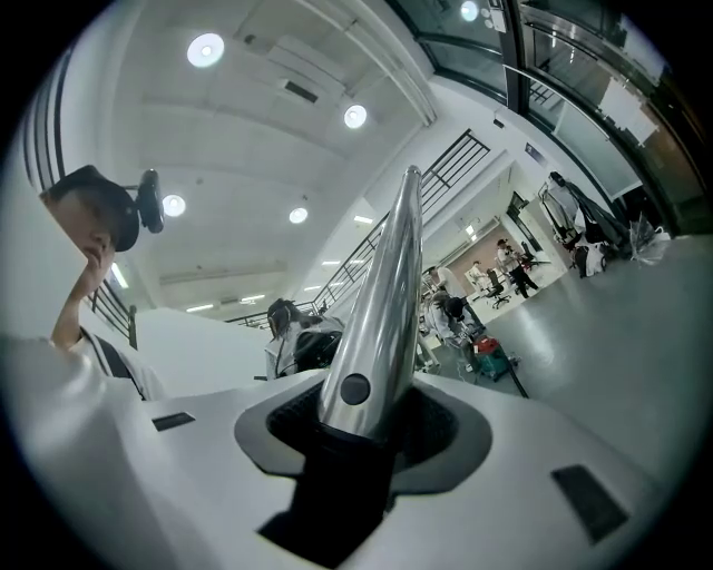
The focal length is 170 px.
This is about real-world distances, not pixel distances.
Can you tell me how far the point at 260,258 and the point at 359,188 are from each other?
4.71 metres

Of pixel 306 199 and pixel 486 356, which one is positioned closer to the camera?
pixel 486 356

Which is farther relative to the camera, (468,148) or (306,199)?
(306,199)

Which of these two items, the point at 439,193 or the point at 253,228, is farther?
the point at 253,228

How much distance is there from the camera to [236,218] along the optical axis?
4.36 meters

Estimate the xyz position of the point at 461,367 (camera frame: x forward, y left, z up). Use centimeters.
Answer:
(225.5, -154.5, -124.7)

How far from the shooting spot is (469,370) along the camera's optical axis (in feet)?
6.46

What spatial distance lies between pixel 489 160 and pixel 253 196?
6130 millimetres

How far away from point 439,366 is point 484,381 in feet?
4.43

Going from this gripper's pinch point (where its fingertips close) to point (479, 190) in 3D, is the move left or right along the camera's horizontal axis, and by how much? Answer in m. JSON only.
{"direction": "right", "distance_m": 2.515}

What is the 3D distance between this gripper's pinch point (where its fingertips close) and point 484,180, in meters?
4.38

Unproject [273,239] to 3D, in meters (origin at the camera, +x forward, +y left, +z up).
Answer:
(5.872, 3.379, 1.826)

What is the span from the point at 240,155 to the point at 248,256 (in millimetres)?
3733

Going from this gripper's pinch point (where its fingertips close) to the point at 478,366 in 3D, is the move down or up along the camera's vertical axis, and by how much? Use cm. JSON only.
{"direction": "down", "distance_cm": 95.7}

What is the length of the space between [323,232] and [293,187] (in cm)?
196.0

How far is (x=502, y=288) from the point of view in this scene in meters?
4.43

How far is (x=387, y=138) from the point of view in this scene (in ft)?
13.10

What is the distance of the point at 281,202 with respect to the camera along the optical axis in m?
4.85

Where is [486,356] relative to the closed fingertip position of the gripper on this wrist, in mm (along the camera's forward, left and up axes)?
(1457, -1397, -722)

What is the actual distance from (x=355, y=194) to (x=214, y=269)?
588.9 centimetres

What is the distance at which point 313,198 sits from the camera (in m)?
5.42

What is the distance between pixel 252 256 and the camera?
232.12 inches

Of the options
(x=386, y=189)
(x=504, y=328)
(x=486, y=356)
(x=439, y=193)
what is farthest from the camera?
(x=386, y=189)

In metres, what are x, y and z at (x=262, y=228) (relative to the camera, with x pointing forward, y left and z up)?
(5.239, 3.500, 2.072)

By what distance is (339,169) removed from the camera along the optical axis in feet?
16.28

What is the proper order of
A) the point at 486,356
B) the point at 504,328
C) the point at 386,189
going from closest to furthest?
the point at 486,356 → the point at 504,328 → the point at 386,189

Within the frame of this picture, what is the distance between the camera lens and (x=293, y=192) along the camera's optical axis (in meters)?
4.80
